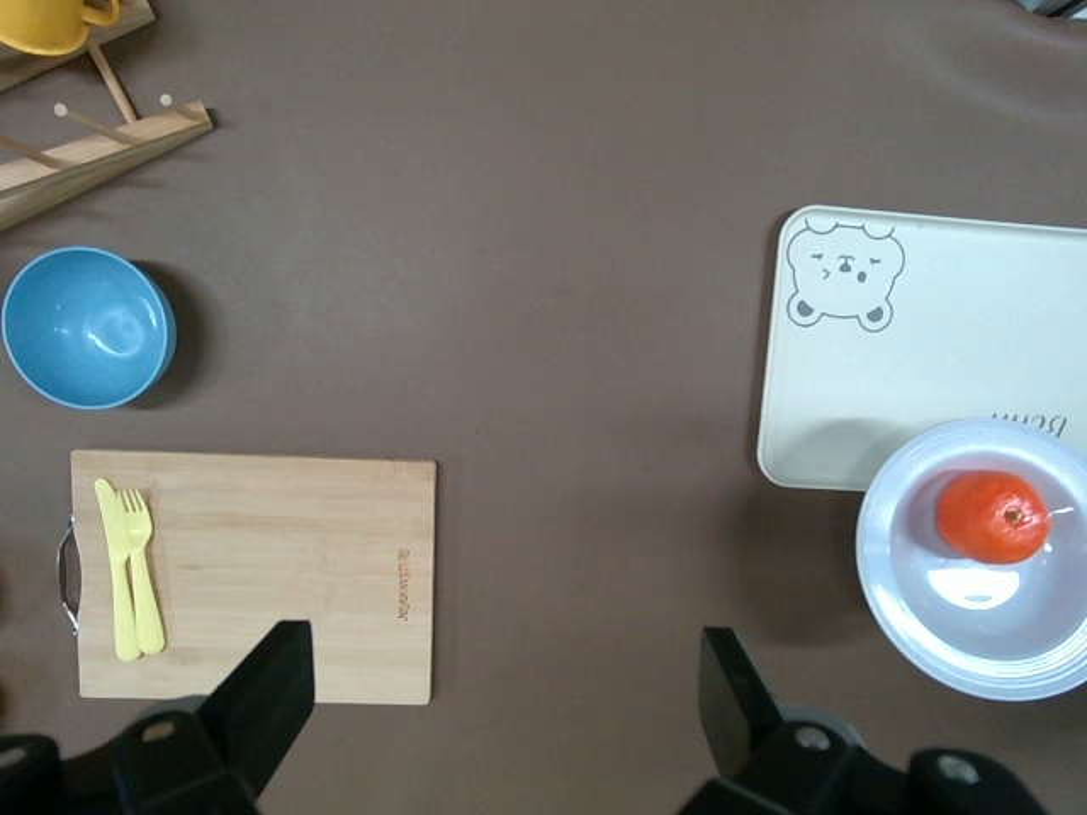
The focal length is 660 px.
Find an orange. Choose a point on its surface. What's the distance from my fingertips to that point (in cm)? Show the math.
Where the fingertips would meet: at (507, 663), depth ~ 16.4 cm
Orange: at (994, 518), depth ~ 51.2 cm
Ahead = object depth - fingertip depth = 51.2 - 16.4 = 34.8 cm
Right of the fingertips ~ 36.0 cm
Down from the fingertips ~ 1.9 cm
Straight-line distance = sqrt(ahead**2 + right**2 + down**2) = sqrt(34.8**2 + 36.0**2 + 1.9**2) = 50.1 cm
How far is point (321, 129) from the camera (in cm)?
58.8
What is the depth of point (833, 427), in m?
0.634
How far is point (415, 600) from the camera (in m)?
0.625
